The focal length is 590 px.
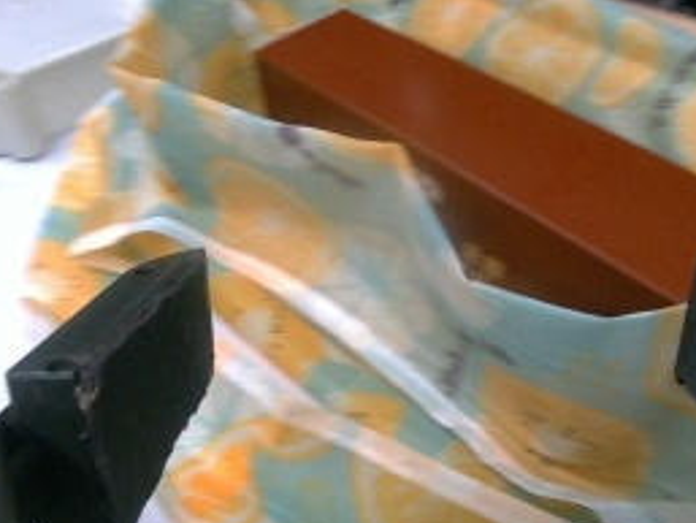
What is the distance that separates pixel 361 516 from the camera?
0.480 feet

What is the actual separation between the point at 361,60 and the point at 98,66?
135mm

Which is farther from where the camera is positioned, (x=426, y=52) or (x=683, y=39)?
(x=426, y=52)

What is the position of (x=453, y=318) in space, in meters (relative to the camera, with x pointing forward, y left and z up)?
(0.148, -0.027, -0.014)

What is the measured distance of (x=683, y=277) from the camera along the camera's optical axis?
139 mm

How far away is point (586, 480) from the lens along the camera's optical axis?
0.14 meters

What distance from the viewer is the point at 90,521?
0.227 feet

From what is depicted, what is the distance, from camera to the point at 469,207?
6.95 inches

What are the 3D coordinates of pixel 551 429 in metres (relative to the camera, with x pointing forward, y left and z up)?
(0.143, -0.050, -0.042)

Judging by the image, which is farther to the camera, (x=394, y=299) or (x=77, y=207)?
(x=77, y=207)

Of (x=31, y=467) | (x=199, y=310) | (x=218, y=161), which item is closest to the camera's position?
(x=31, y=467)

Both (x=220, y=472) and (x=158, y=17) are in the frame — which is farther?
(x=158, y=17)

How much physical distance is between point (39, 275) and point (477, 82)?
0.543 ft

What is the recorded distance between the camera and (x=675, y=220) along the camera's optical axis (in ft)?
0.50

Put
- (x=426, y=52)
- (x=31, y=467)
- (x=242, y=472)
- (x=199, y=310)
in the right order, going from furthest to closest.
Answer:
(x=426, y=52), (x=242, y=472), (x=199, y=310), (x=31, y=467)

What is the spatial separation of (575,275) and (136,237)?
138 millimetres

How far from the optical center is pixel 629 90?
7.55 inches

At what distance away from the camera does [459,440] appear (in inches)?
5.87

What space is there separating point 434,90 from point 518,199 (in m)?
0.06

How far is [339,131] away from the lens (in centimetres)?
21.2

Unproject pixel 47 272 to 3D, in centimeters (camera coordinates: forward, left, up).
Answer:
(20.8, 10.2, -0.4)

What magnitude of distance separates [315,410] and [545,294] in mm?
74
